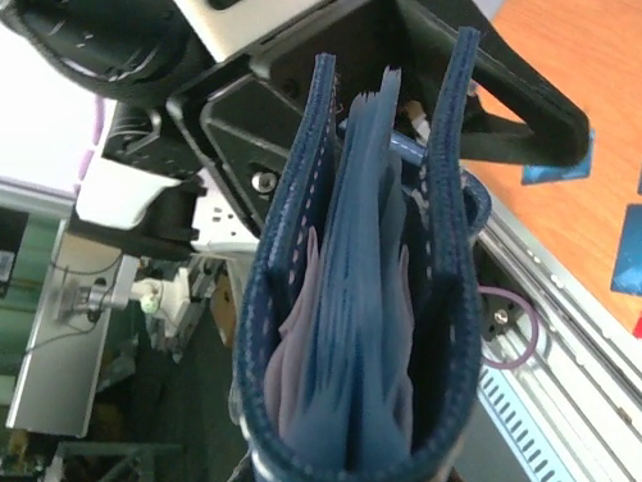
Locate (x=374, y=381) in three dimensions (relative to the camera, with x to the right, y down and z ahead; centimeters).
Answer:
(0.6, 1.6, 5.6)

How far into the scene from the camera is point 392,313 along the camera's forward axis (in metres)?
0.064

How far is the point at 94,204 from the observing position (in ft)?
1.428

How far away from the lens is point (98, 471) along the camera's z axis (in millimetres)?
3606

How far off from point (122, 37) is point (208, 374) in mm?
3435

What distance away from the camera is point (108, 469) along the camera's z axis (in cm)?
362.8

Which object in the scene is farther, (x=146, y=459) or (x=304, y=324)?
(x=146, y=459)

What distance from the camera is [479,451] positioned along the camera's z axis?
1.780ft

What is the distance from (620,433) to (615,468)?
29 mm

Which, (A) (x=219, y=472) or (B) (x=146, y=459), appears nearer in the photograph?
(A) (x=219, y=472)

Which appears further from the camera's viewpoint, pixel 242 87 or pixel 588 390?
pixel 588 390

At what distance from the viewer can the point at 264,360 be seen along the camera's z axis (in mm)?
58

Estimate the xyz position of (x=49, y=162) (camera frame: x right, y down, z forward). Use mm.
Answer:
(-382, -111, 718)

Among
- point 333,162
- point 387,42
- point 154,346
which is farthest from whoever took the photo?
point 154,346

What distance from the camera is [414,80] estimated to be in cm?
18.3

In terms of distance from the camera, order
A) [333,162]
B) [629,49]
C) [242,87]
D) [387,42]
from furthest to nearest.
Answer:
1. [629,49]
2. [387,42]
3. [242,87]
4. [333,162]

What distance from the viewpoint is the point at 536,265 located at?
21.20 inches

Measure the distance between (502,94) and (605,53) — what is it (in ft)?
1.585

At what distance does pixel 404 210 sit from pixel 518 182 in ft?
1.826

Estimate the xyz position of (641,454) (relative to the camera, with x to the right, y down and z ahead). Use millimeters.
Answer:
(267, 178, 408)

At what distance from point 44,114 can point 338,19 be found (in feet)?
2.109

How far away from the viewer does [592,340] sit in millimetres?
469
